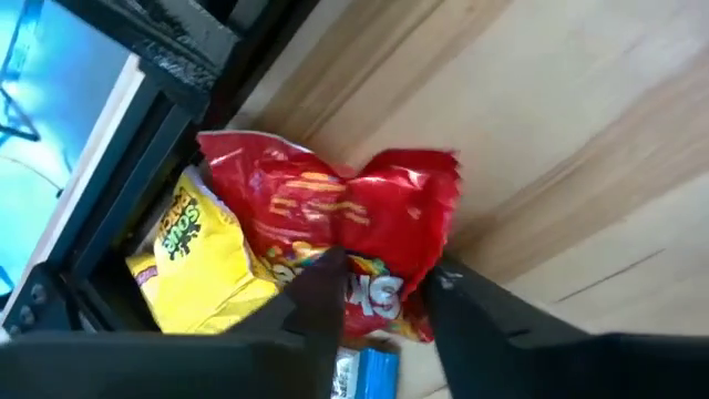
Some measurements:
what is distance between the spot at (34, 292) and the red candy seen at (331, 216)
(in cm) Just the number. 14.2
Estimate the true distance between the blue candy seen at (366, 371) and the yellow candy seen at (195, 261). (in cm) Just the number. 6.4
From this vantage point, how far off is the red candy seen at (331, 216)? (in cm) Just the number. 9.4
